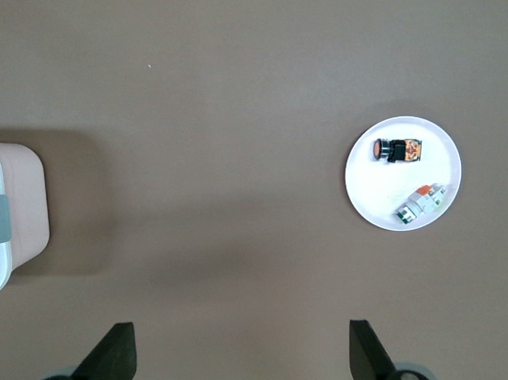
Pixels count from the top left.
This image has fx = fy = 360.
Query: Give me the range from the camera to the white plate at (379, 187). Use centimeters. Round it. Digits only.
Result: 60
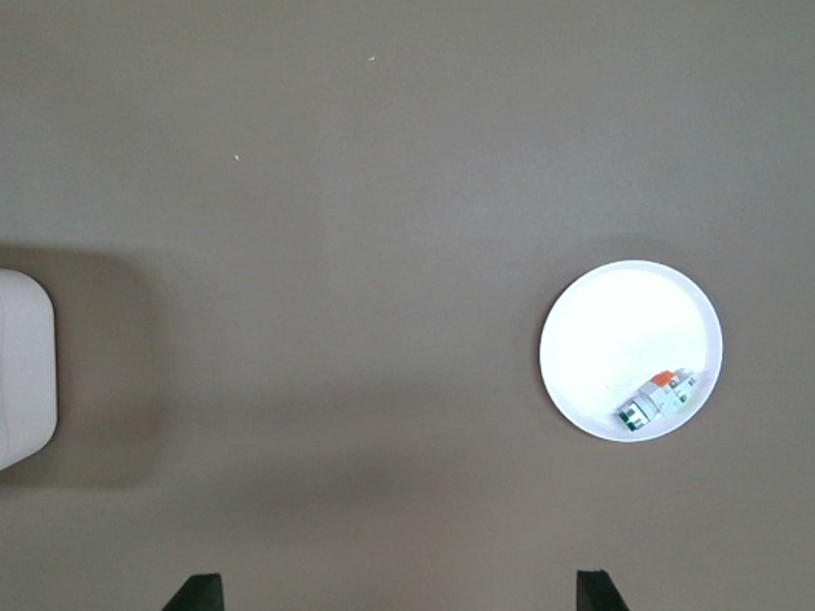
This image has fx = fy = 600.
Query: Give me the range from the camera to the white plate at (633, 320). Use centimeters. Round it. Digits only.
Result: 61
